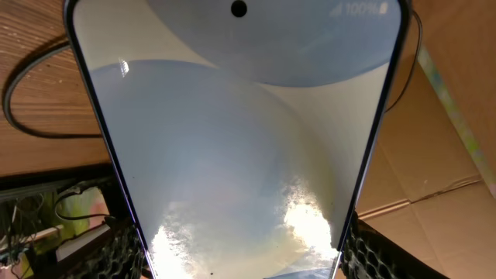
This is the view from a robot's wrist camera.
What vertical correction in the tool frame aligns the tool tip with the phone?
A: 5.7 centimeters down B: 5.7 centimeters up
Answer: B: 5.7 centimeters up
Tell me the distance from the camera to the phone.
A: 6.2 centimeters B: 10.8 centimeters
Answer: A: 6.2 centimeters
